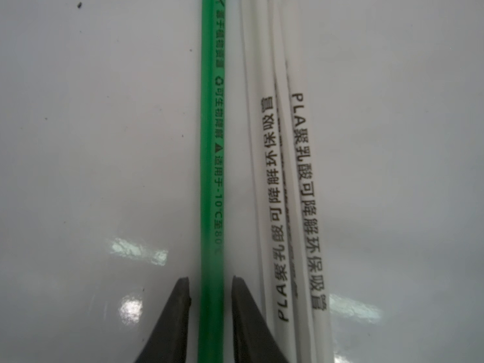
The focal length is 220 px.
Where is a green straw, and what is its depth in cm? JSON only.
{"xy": [212, 147], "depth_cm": 9.9}
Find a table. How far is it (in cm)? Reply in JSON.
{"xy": [38, 147], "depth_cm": 10.0}
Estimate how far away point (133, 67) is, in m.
0.104
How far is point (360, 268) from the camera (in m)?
0.099
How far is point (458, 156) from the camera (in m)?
0.104
